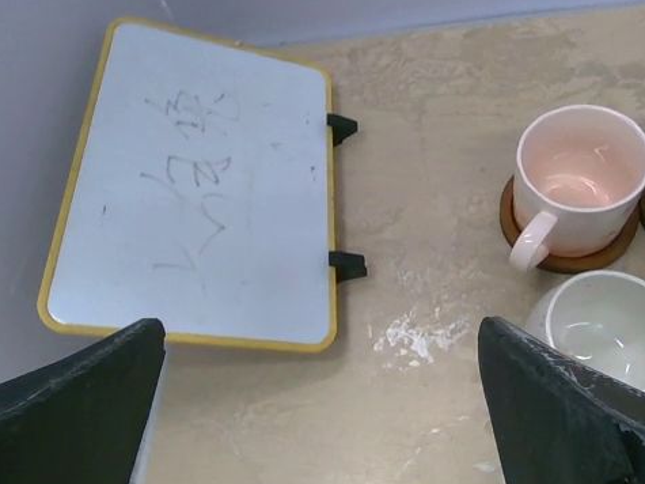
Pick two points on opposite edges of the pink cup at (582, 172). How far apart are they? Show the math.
Physical size: about 11.1 cm
Opposite edges: (578, 256), (586, 105)
Size in pixels = sqrt((586 - 578)^2 + (256 - 105)^2) = 151 px
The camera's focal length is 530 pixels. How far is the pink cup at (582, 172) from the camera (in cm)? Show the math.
Depth = focal length * physical size / size in pixels = 530 * 11.1 / 151 = 39.0 cm
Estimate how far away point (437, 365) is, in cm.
41.5
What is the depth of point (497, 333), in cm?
12.9
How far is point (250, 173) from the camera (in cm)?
45.5
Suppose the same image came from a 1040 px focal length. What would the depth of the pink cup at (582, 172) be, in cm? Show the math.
Depth = focal length * physical size / size in pixels = 1040 * 11.1 / 151 = 76.5 cm
